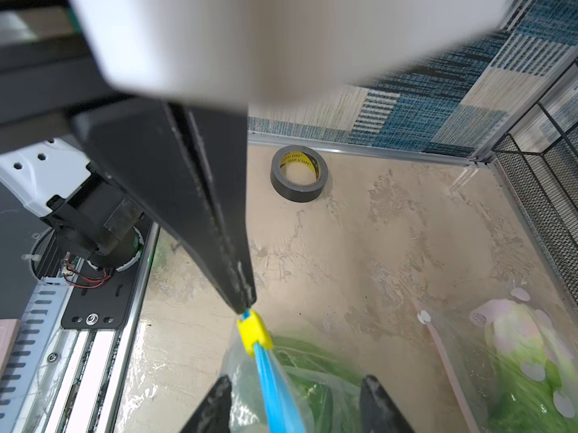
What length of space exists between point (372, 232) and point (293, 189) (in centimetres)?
15.2

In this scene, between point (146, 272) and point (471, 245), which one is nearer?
point (146, 272)

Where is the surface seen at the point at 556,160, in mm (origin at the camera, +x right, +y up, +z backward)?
(543, 107, -541)

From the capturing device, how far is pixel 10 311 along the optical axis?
33.7 cm

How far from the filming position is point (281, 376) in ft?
0.333

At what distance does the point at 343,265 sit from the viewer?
43.6 cm

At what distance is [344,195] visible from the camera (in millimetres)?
491

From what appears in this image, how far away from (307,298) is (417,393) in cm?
18.8

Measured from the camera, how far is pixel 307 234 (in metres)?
0.448

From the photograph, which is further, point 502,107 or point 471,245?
point 502,107

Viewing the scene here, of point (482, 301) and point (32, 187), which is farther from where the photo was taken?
point (482, 301)

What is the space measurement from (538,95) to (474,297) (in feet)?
1.427

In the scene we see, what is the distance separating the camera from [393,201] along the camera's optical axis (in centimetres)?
50.3

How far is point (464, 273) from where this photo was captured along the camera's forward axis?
1.532ft

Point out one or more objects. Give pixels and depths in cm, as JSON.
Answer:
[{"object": "tape roll", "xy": [298, 173], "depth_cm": 49.3}]

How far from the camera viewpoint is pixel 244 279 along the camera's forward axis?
105mm

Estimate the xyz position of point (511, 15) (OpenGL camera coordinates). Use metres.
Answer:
(0.373, 0.315, -0.439)

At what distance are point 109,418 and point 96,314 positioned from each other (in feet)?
0.357
